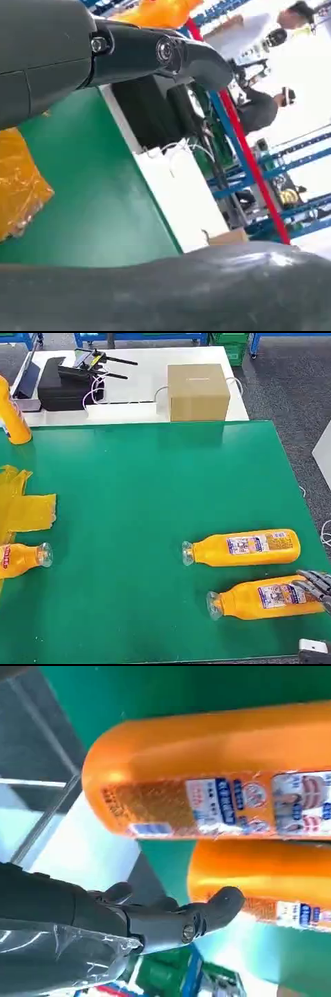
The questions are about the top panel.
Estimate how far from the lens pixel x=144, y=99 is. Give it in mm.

about 814 mm

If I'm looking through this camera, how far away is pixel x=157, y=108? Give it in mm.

about 824 mm

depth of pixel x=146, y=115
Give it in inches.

about 32.4 in

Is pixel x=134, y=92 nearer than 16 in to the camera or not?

no

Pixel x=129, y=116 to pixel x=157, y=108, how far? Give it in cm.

about 6.8 cm

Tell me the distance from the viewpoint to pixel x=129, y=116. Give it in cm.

about 82.9 cm

